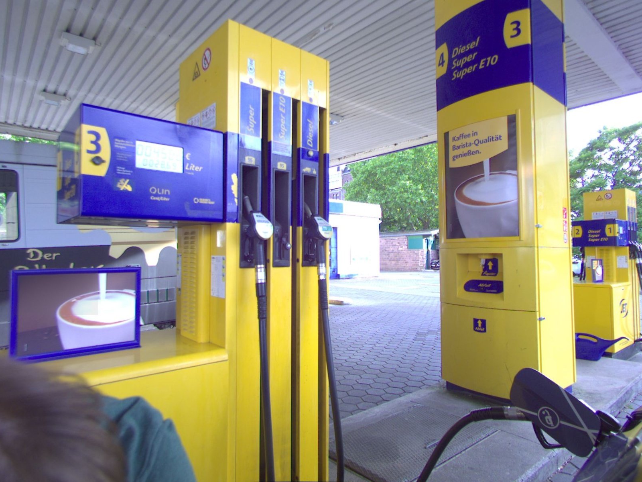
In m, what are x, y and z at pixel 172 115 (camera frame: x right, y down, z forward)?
(-0.49, -0.40, 1.28)

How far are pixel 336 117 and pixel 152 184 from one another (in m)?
0.83

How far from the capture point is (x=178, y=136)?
1.49 meters

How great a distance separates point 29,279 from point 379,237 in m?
22.7

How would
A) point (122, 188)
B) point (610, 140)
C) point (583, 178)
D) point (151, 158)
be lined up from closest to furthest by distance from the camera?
point (122, 188) < point (151, 158) < point (610, 140) < point (583, 178)

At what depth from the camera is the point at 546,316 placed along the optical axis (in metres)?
9.78

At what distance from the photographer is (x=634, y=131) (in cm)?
2318

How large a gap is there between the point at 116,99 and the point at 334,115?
2.99 ft

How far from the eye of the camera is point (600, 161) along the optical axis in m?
27.1

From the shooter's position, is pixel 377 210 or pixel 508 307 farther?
pixel 377 210

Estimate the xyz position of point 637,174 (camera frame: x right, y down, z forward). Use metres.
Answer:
(17.25, -3.49, 22.58)

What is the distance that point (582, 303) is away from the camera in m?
5.50

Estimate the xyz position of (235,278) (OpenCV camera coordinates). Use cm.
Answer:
(-463, 193, 2134)

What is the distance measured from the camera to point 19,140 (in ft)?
14.3

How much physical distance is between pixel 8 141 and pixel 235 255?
1753 centimetres

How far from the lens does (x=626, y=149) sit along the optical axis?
80.7ft

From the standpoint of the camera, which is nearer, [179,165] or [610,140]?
[179,165]

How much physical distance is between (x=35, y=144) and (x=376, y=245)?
22437mm

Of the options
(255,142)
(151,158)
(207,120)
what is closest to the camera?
(151,158)

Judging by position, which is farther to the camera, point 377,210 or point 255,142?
point 377,210

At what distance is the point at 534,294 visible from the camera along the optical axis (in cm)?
1616

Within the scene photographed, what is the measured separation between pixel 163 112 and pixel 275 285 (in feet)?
31.1

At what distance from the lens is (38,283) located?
169 inches
